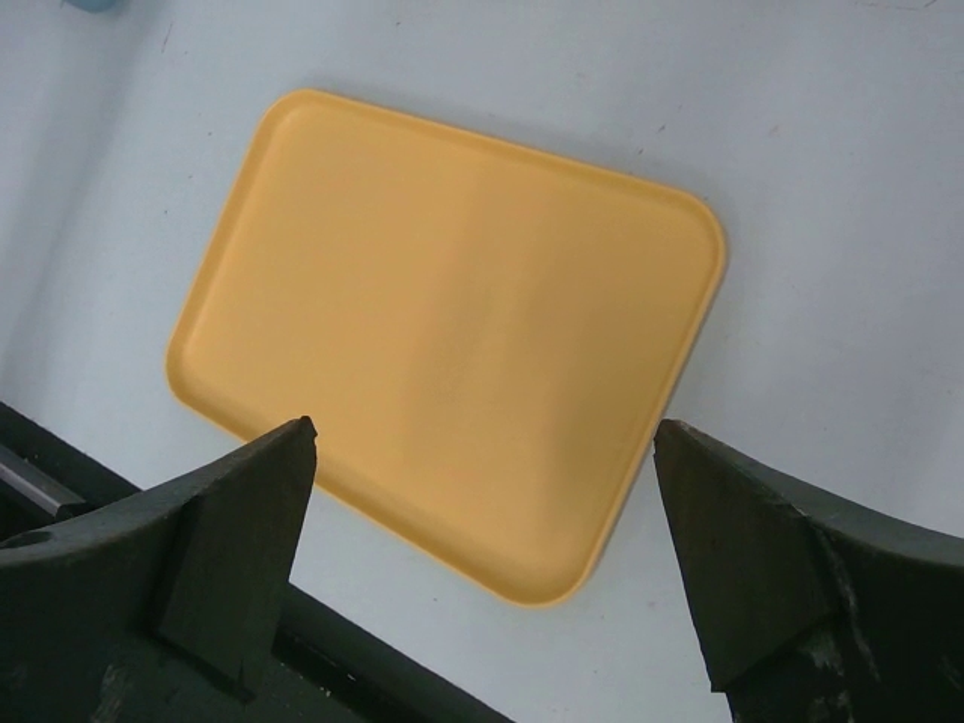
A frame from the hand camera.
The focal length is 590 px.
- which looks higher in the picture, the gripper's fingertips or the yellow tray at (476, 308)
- The yellow tray at (476, 308)
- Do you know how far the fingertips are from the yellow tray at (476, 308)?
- Around 18.9 cm
